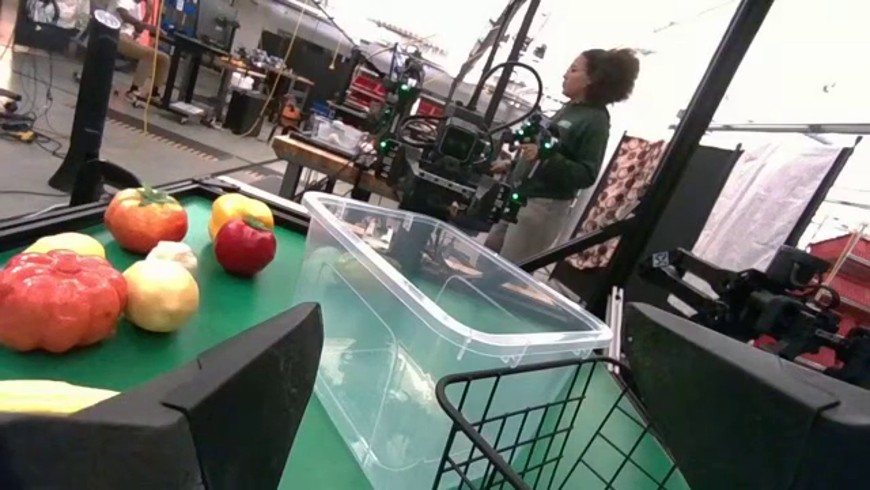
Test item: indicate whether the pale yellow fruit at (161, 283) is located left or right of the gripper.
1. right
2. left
2
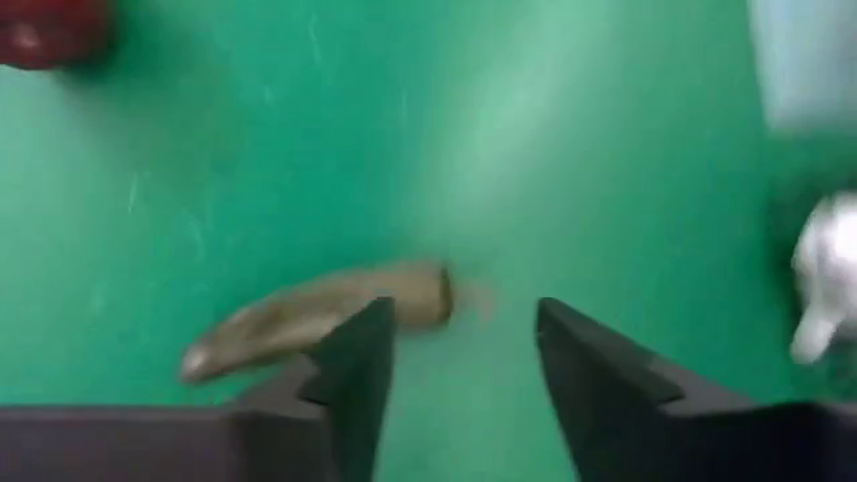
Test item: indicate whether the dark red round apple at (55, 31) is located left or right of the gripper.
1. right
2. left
2
